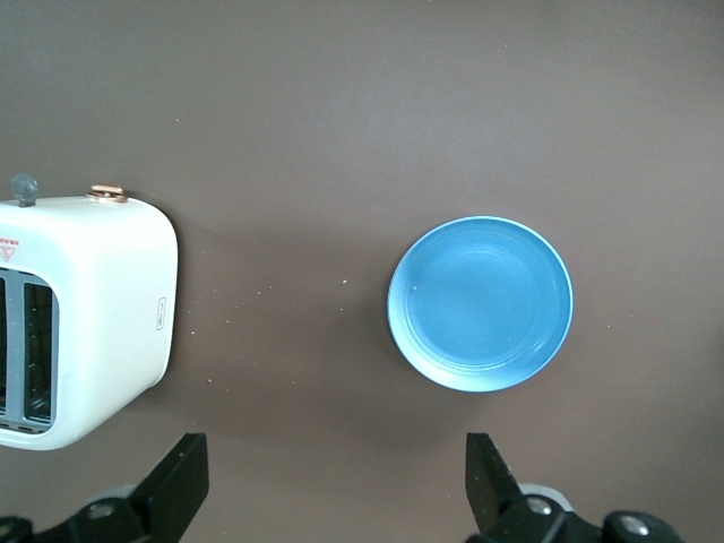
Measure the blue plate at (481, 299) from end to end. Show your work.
Physical span ≈ 19.7 cm
Endpoints: (388, 303), (572, 303)
Span in the image = 572 - 388 = 184 px
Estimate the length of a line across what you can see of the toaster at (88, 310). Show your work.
Physical span ≈ 23.7 cm
Endpoints: (88, 192), (88, 431)
Span in the image = 431 - 192 = 239 px
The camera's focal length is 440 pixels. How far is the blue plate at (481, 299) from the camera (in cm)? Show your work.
Depth = focal length · physical span / span in the image = 440 · 19.7 / 184 = 47.1 cm
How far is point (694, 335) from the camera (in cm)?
49.0
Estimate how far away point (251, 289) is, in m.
0.517
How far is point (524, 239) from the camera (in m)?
0.465
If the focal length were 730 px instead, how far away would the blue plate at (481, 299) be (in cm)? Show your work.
Depth = focal length · physical span / span in the image = 730 · 19.7 / 184 = 78.2 cm
